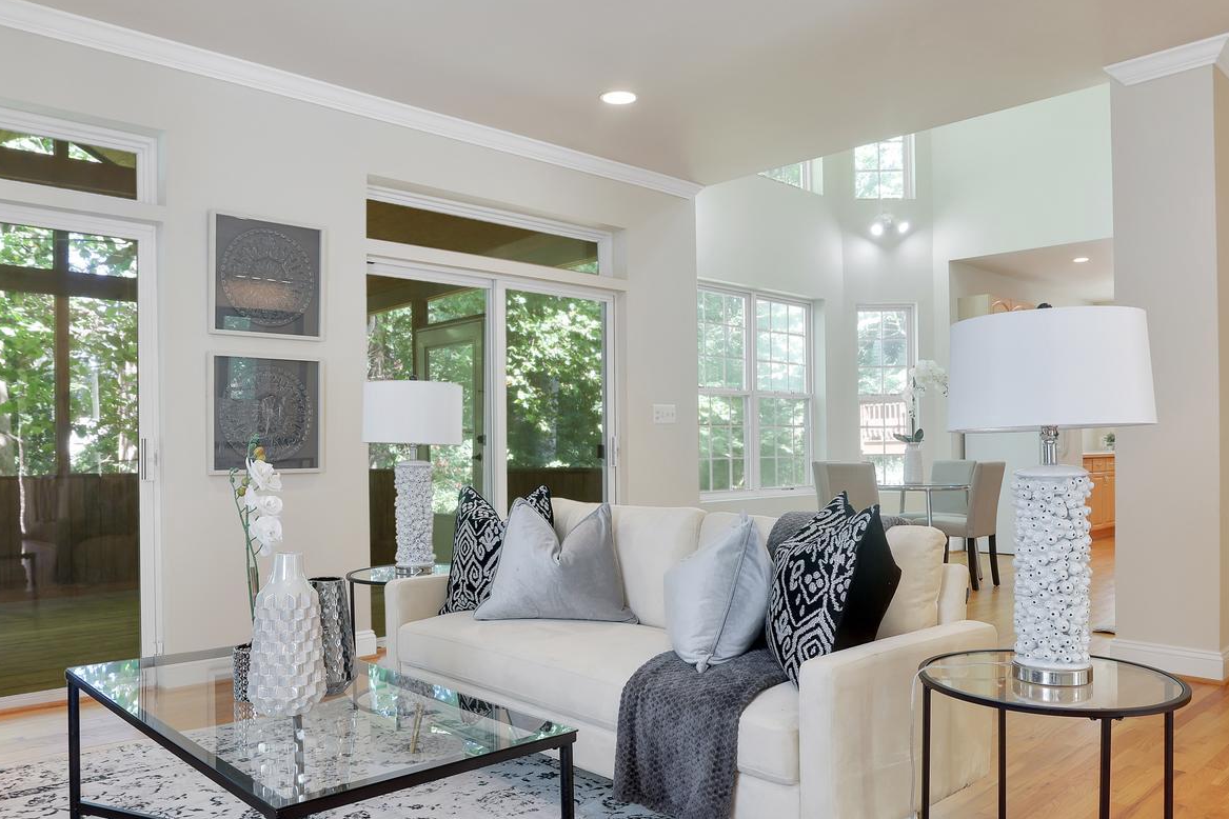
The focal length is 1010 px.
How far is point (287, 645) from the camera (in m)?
2.164
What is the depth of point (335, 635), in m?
2.523
